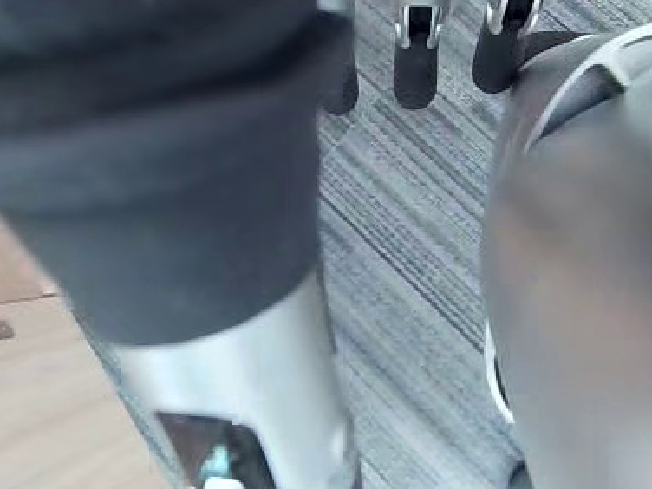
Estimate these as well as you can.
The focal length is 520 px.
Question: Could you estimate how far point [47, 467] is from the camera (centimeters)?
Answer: 50.6

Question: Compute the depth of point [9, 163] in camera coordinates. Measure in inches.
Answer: 1.7

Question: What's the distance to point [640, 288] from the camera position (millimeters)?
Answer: 105

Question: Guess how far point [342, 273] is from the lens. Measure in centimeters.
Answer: 61.1

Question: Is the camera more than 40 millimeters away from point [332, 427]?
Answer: yes

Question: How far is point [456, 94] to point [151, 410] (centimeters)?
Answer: 56.6

